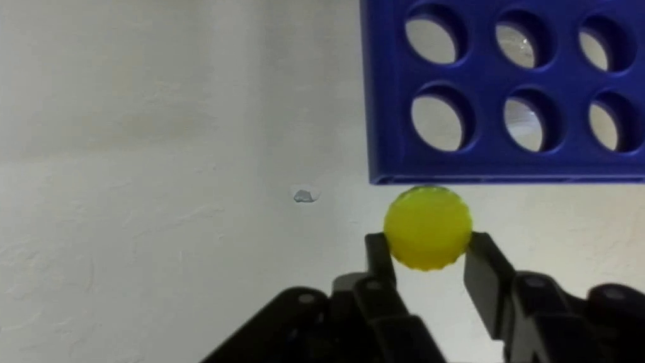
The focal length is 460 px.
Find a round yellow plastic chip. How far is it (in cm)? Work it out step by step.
Position in the image: (426, 221)
Edge pixels: (383, 228), (472, 228)
Span in pixels = 472 - 383 = 89 px
Physical span ≈ 3.1 cm
Distance from the camera = focal length * physical span / span in pixels = 460 * 3.1 / 89 = 16.0 cm
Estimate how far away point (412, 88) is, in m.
0.16
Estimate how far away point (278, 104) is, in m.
0.31
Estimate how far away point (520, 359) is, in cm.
11.5
